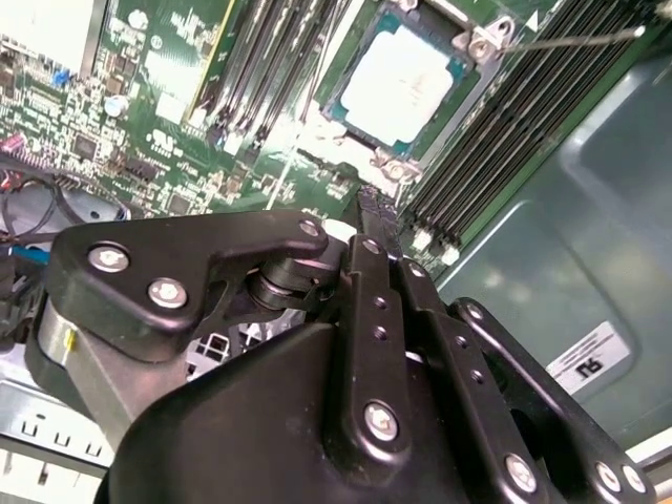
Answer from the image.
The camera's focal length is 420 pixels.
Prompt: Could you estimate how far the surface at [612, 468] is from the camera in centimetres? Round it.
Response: 8 centimeters

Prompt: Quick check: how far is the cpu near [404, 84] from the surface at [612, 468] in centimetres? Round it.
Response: 17 centimeters

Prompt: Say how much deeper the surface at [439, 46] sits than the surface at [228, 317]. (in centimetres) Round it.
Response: 9 centimeters

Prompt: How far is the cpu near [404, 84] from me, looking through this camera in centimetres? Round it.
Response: 20 centimeters

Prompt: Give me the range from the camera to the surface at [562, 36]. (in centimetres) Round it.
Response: 19 centimeters

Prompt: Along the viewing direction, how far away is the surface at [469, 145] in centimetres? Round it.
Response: 22 centimeters

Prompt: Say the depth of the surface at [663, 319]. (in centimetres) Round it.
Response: 13 centimeters

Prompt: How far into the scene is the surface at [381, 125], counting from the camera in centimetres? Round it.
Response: 21 centimeters

